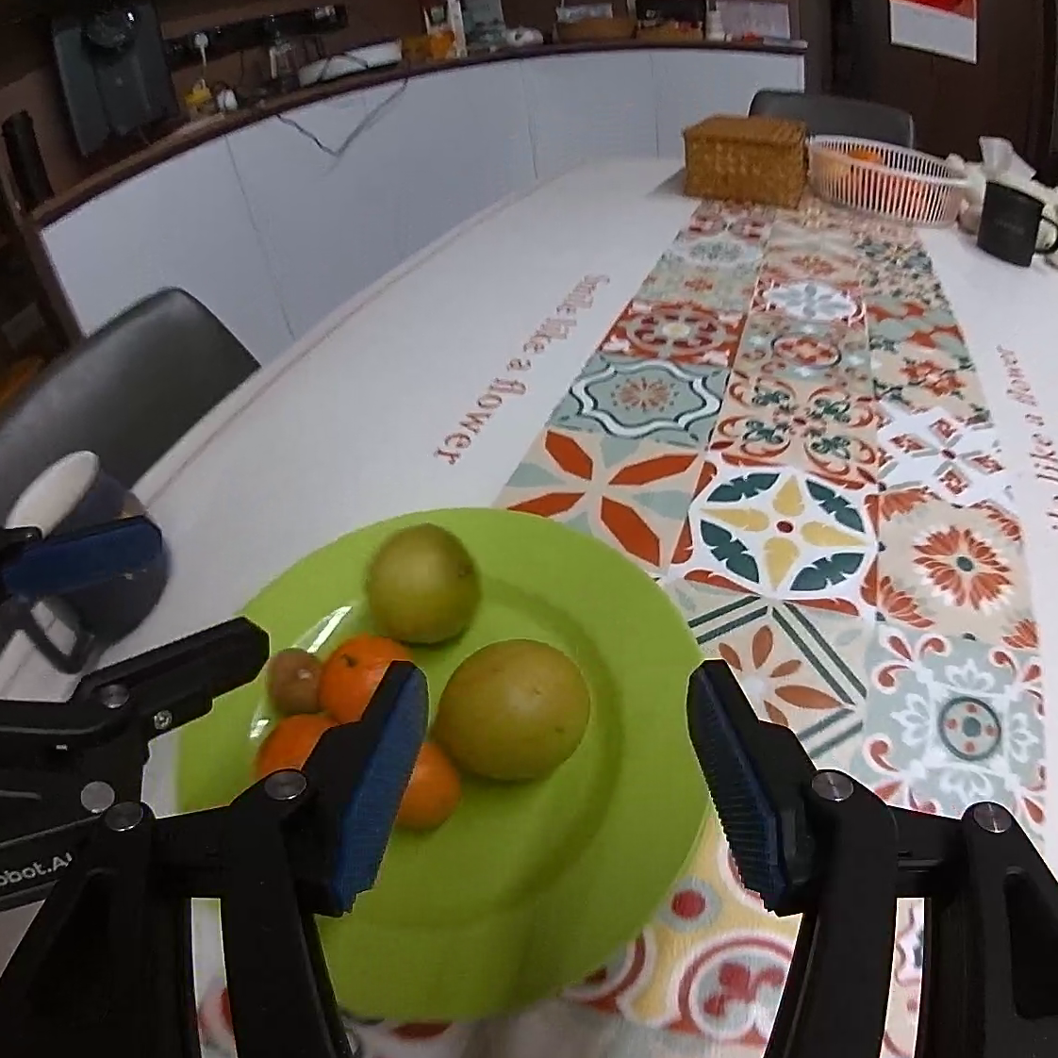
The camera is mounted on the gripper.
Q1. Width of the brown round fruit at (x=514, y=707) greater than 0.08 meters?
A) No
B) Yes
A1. A) No

